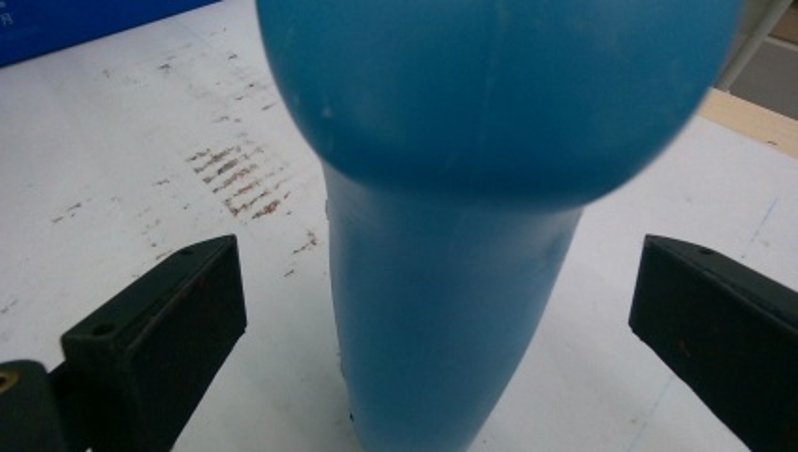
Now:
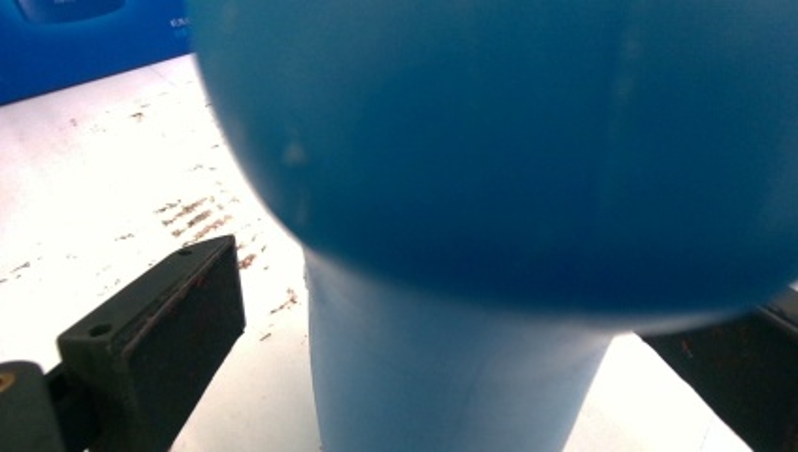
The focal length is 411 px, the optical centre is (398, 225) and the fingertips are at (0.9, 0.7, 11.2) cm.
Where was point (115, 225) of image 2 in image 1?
[151, 171]
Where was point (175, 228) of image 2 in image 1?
[206, 175]
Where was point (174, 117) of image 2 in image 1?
[199, 69]
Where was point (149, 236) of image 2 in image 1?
[183, 182]
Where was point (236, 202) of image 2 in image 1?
[260, 152]
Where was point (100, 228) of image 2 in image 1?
[138, 174]
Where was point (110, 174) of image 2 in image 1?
[143, 124]
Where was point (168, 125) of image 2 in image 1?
[194, 77]
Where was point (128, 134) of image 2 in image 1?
[159, 85]
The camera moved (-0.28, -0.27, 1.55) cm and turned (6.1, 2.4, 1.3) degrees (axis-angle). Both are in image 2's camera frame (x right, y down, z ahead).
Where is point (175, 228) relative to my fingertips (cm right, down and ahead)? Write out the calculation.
Same point in image 1: (206, 175)
Lens distortion: small
Without the rotation = (206, 175) rotated by (-6.1, -2.4, -1.3) degrees = (185, 223)
Disparity in x = 185 - 175 = 10 px
Pixels from centre = 185 - 398 = -213 px
Depth = (focal length * move right - pixels from centre * move ahead) / disparity = (411 * (-0.28) - (-213) * 1.55) / 10 = (-115.08 - (-330.15)) / 10 = 215.07 / 10 = 21.5 cm
Right of the camera = (x - centre x) * depth / focal length = (175 - 398) * 21.5 / 411 = -11.7 cm
Down from the camera = (y - centre y) * depth / focal length = (228 - 225) * 21.5 / 411 = 0.2 cm
From the fingertips = (right, down, depth) - fingertips = (-11.7, 0.2, 21.5) - (0.9, 0.7, 11.2) = (-12.6, -0.5, 10.3) cm
Would closing now pinch that exact spot? no
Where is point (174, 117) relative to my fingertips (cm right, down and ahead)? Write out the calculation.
Same point in image 1: (199, 69)
Lens distortion: small
Without the rotation = (199, 69) rotated by (-6.1, -2.4, -1.3) degrees = (181, 119)
Disparity in x = 181 - 174 = 7 px, too small to triangulate
Depth ~ 29.6 cm
Right of the camera ~ -16.3 cm
Down from the camera ~ -7.8 cm
From the fingertips = (right, down, depth) - fingertips = (-16.3, -7.8, 29.6) - (0.9, 0.7, 11.2) = (-17.2, -8.5, 18.4) cm
Would closing now pinch that exact spot? no
